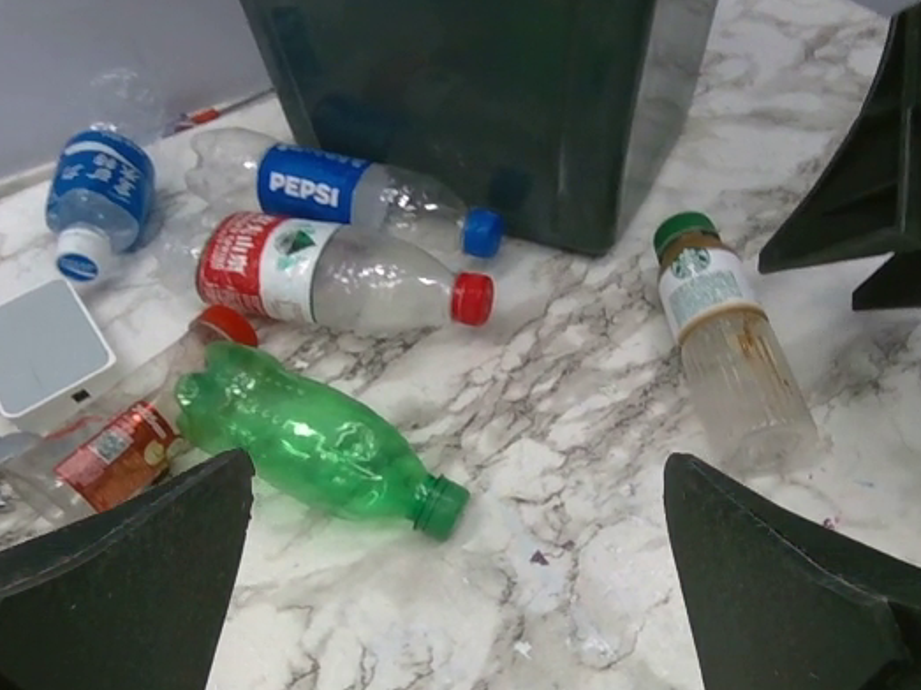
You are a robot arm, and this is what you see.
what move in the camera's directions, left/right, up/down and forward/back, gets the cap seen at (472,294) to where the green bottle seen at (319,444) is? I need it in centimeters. 7.4 cm to the left, 8.2 cm down and 6.7 cm back
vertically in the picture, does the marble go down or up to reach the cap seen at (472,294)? up
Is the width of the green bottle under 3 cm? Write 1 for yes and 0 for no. 0
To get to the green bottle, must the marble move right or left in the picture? left
